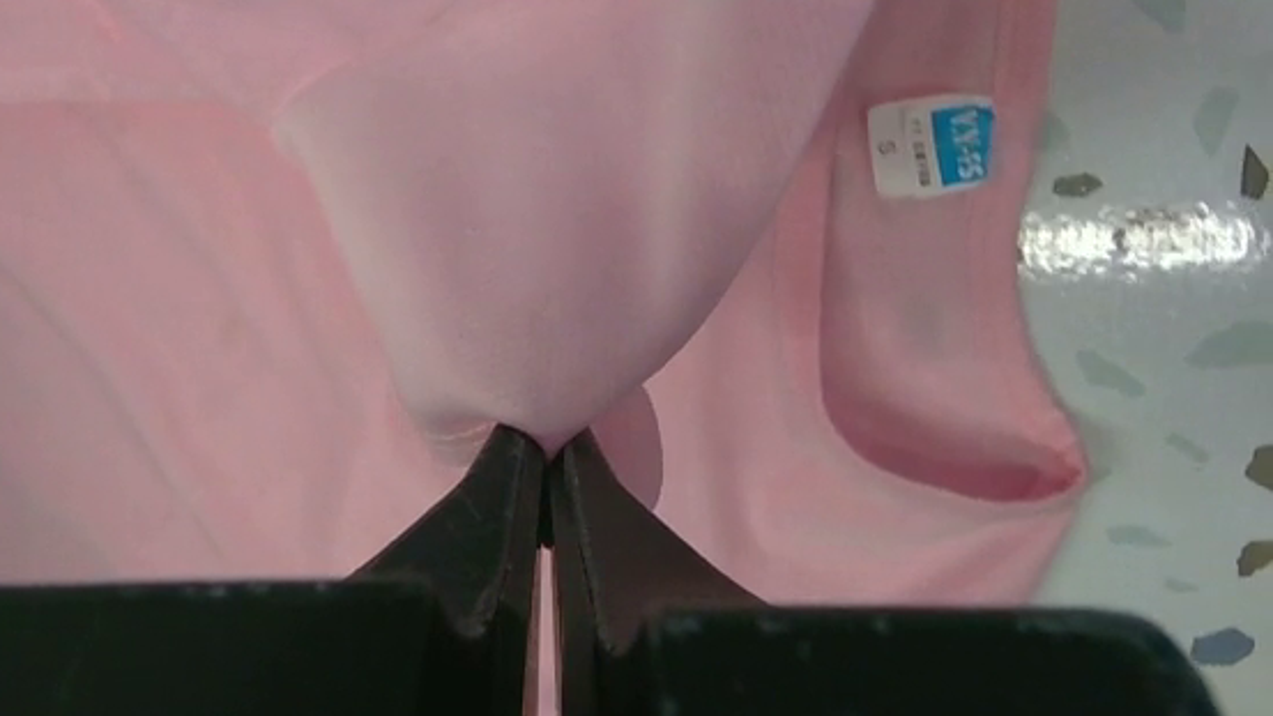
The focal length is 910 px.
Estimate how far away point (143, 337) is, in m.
0.368
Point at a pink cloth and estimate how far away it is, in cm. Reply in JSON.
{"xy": [334, 302], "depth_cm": 32.5}
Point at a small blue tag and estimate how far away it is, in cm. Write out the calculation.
Location: (963, 127)
Edges: (960, 104), (971, 181)
Apparent size = √((971 - 960)² + (181 - 104)²) = 78 px
Real size ≈ 2.0 cm
Distance = focal length · real size / apparent size = 910 · 2.0 / 78 = 23.3 cm
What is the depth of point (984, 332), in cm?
24.4
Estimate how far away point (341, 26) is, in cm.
25.8
